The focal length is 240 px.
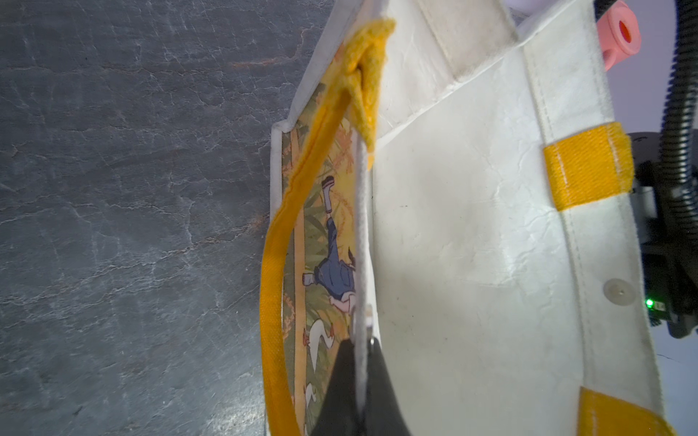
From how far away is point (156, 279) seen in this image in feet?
0.738

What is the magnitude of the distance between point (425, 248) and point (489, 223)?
5.7 cm

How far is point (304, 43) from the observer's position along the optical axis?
31.5 cm

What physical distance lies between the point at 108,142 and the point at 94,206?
0.056 meters

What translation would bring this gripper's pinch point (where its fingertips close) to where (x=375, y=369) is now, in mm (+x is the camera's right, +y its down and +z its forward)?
(7, -5, -19)

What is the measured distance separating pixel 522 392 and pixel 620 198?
0.147m

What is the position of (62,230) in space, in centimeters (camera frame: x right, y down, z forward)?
(-24.4, 1.2, 20.6)

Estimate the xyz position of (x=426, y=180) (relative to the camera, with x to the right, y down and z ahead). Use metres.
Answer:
(0.068, -0.029, 0.220)

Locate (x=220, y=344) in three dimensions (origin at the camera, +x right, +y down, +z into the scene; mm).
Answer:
(-127, 117, 237)

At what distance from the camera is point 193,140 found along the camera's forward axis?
25.2cm

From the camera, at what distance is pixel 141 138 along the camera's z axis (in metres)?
0.235

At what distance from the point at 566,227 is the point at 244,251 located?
0.276 meters

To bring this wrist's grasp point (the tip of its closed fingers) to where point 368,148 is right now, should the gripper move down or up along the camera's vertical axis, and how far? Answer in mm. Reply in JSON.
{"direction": "up", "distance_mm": 71}

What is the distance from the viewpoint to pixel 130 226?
223mm

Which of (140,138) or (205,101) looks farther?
(205,101)

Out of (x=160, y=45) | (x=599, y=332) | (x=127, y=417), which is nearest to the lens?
(x=599, y=332)

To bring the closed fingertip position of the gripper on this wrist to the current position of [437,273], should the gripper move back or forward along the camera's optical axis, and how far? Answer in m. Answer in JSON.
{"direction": "forward", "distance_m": 0.132}

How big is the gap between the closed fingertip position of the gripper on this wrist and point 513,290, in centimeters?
16.5

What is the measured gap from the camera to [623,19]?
1.421ft

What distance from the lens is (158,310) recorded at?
223mm

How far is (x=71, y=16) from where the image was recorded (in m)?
0.228

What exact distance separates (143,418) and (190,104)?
0.905ft

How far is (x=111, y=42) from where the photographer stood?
0.237m

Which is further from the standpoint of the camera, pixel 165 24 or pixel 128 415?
pixel 165 24

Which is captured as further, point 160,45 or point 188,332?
point 160,45

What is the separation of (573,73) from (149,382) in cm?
38.3

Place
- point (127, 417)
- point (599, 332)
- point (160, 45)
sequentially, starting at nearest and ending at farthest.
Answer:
point (599, 332) < point (127, 417) < point (160, 45)
